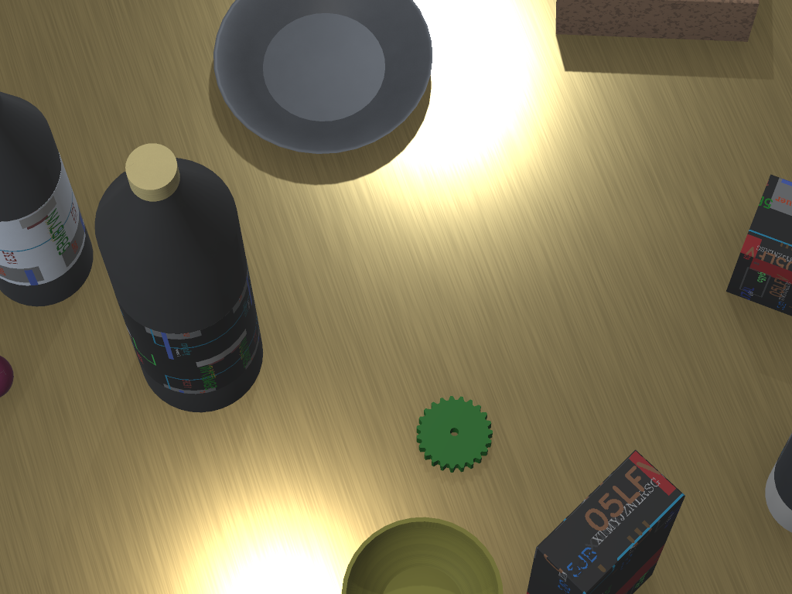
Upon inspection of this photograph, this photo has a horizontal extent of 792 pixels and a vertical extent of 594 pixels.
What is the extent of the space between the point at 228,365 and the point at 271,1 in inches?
12.73

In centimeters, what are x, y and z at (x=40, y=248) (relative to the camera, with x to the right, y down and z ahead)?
(-24.3, -3.3, 142.1)

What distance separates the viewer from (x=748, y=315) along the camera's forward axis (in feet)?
4.925

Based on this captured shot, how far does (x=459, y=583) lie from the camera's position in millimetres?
1423

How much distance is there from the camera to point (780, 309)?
149.8 cm

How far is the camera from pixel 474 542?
1.401 metres

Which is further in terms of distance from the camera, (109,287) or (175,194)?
(109,287)

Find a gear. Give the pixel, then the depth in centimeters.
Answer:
(449,445), 145.6 centimeters

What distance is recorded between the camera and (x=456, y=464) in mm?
1451

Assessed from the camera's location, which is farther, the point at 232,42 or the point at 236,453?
the point at 232,42

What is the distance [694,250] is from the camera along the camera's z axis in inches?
59.87

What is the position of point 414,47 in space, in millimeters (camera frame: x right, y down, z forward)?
(14, -188, 1567)

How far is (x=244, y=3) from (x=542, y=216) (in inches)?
11.05

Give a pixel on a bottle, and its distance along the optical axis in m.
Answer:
(181,279), 1.259 m

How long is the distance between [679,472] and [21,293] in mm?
484

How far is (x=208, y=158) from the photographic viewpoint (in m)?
1.552

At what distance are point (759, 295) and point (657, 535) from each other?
267 millimetres

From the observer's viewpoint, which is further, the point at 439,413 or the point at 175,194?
the point at 439,413

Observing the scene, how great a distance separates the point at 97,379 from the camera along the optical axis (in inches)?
58.53
